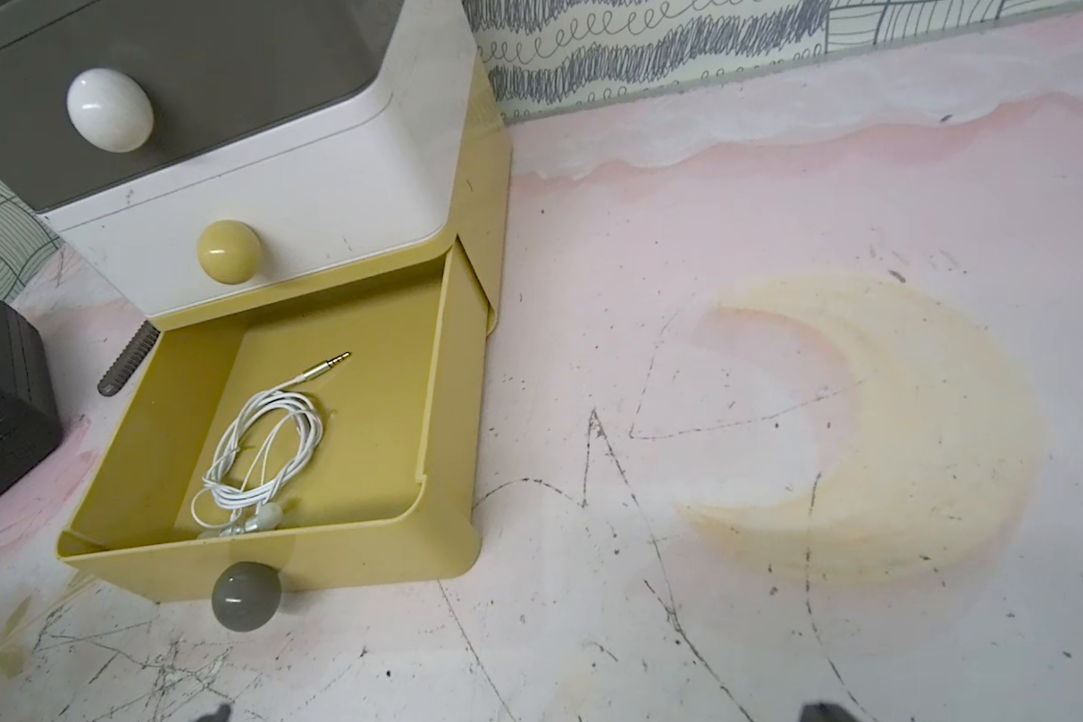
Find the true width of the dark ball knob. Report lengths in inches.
Roughly 1.1 inches.
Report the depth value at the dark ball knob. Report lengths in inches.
Roughly 10.4 inches.
